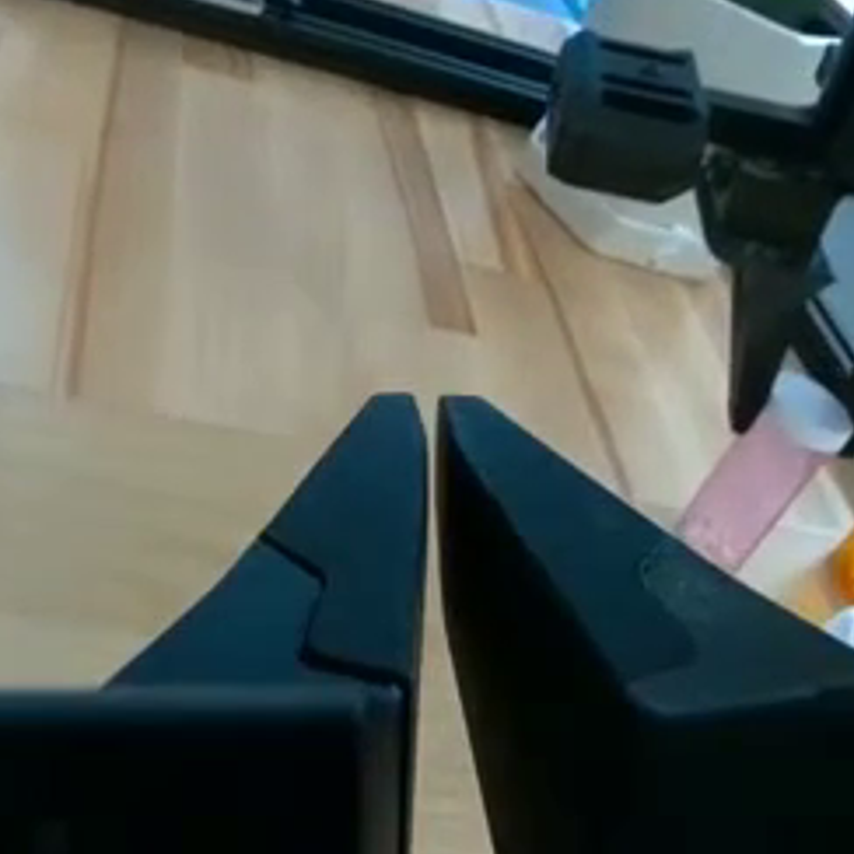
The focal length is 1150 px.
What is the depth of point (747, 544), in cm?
33.5
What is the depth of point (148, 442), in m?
0.307
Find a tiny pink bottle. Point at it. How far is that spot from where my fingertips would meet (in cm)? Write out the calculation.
Where the fingertips would meet: at (455, 468), depth ≈ 10.9 cm
Tiny pink bottle: at (775, 460), depth ≈ 31.0 cm
Forward = object depth − fingertip depth = 31.0 − 10.9 = 20.1 cm
Right of the fingertips ≈ 10.7 cm
Down from the fingertips ≈ 3.2 cm
Distance = √(forward² + right² + down²) = √(20.1² + 10.7² + 3.2²) = 23.0 cm
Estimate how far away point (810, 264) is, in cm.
27.6
